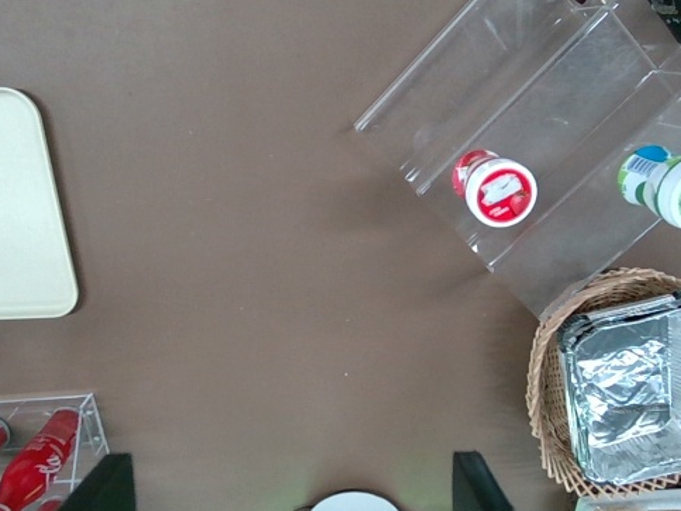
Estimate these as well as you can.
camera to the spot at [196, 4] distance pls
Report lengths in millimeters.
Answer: Looks like 552 mm.
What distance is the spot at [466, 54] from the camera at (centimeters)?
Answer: 57.0 cm from the camera.
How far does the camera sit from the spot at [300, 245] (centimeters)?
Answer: 63.1 cm or so.
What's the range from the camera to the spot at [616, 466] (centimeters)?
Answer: Maybe 62.1 cm.
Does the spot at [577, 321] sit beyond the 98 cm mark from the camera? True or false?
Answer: false
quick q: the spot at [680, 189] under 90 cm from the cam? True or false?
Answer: true
